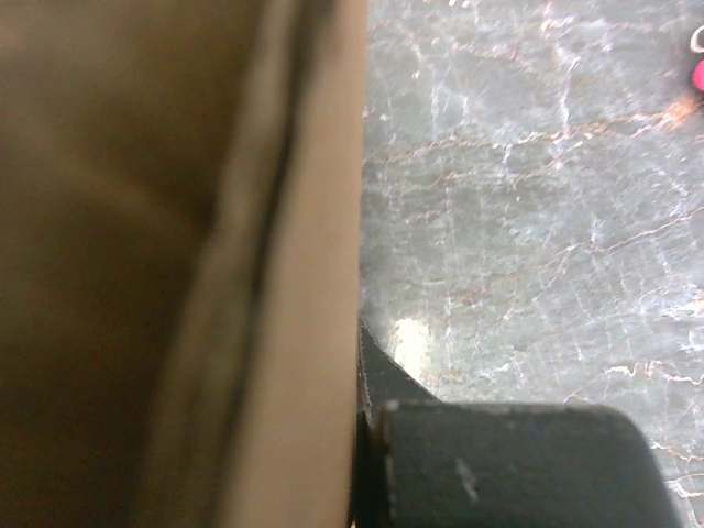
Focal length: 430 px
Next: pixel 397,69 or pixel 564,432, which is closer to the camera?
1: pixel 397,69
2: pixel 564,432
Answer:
2
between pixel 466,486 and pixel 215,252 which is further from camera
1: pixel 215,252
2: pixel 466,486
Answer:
1
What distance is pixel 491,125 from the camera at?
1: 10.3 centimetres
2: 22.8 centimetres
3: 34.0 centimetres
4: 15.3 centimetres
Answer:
2
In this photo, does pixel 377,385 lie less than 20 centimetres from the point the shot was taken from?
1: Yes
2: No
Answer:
1
